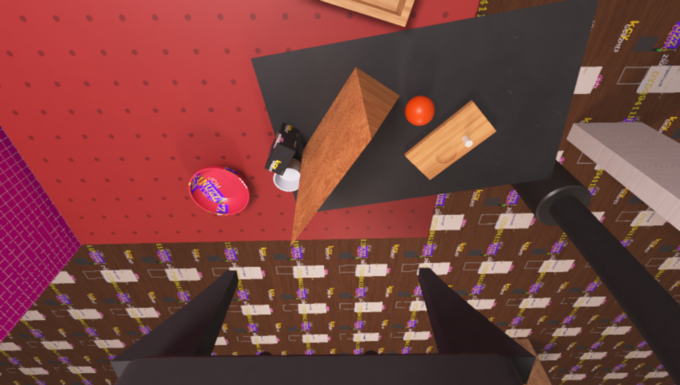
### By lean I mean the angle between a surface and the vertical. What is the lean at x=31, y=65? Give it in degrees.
90

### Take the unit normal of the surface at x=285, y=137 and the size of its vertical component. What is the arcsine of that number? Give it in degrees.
0

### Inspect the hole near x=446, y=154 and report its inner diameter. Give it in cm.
3

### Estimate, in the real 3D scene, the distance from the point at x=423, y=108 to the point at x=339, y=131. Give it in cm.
13

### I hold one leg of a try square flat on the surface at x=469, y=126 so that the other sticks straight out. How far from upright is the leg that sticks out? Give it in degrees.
0

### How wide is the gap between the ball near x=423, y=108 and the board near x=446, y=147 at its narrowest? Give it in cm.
3

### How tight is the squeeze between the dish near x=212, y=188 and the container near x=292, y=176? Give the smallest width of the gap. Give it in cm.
5

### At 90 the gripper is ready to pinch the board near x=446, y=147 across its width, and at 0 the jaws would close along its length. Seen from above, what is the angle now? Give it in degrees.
44

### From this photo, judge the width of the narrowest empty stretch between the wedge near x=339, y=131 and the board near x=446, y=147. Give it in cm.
6

